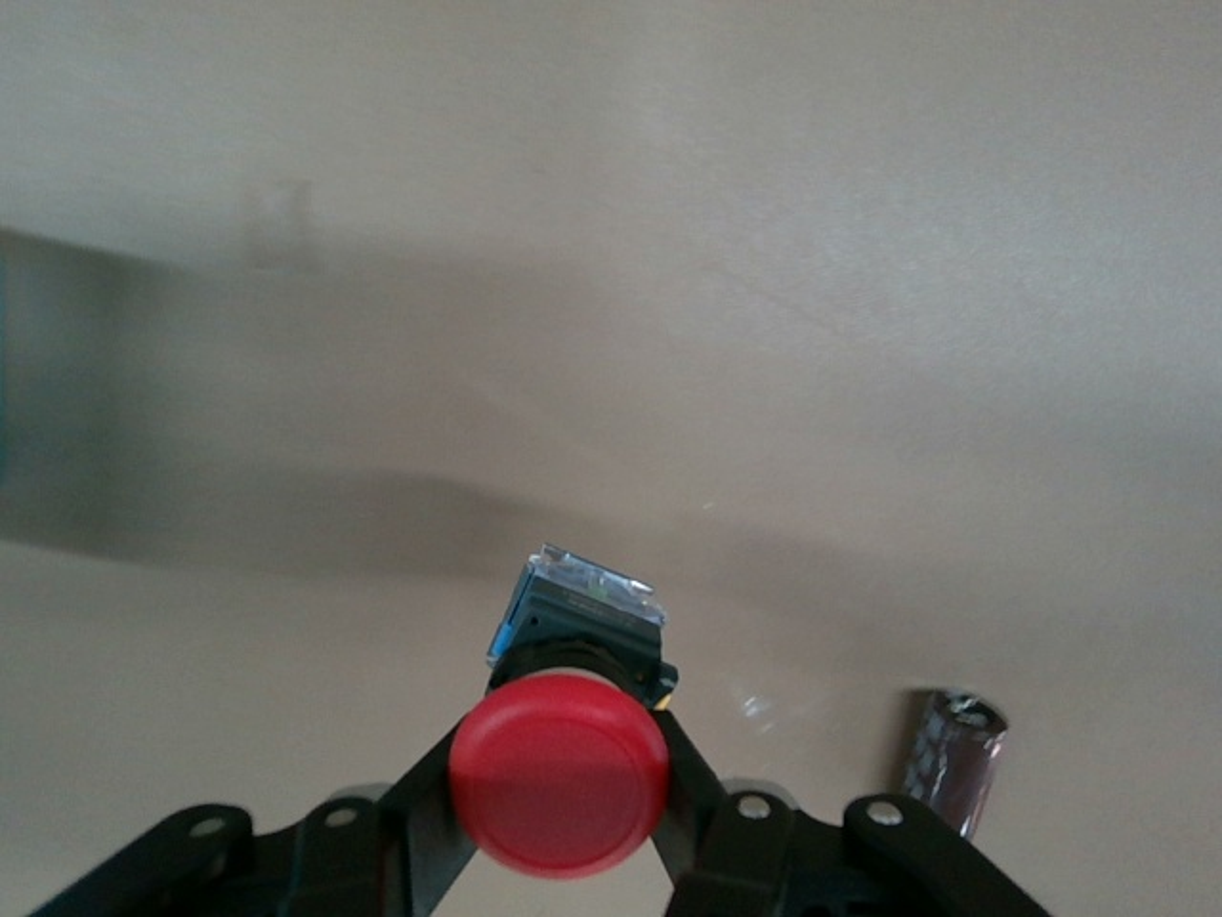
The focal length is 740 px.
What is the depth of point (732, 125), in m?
0.237
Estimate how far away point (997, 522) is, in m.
0.277
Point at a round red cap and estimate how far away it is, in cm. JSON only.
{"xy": [558, 759], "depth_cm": 12.5}
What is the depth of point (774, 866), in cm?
9.7
